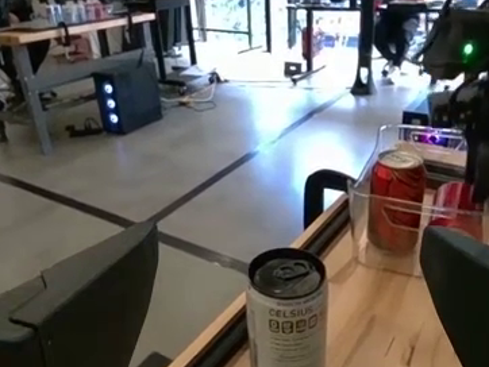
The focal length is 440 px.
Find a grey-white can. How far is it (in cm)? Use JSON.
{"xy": [287, 327], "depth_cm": 28.7}
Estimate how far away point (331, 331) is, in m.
0.46
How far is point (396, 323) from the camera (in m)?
0.46
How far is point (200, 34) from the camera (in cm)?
532.1
